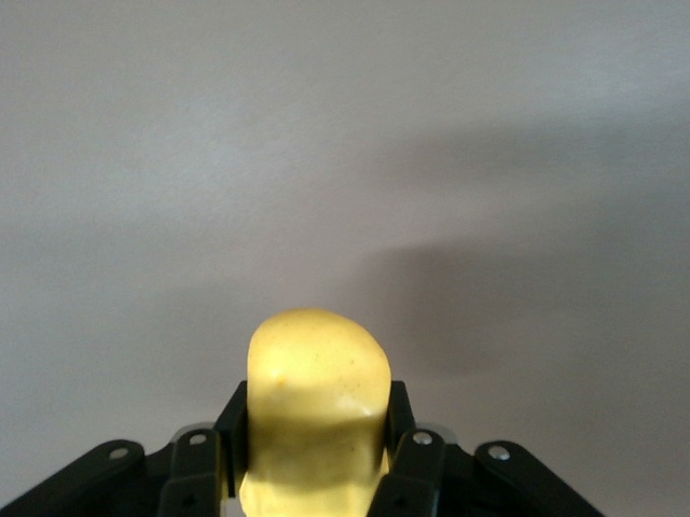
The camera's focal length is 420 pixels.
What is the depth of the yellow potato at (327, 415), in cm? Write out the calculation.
True size: about 4.2 cm
Edge pixels: (248, 411), (384, 418)
Size in pixels = sqrt((384 - 248)^2 + (418 - 411)^2) = 136 px
Distance from the camera = focal length * true size / size in pixels = 420 * 4.2 / 136 = 13.0 cm
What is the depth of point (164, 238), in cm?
28.4
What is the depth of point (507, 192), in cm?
25.7
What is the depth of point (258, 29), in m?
0.249
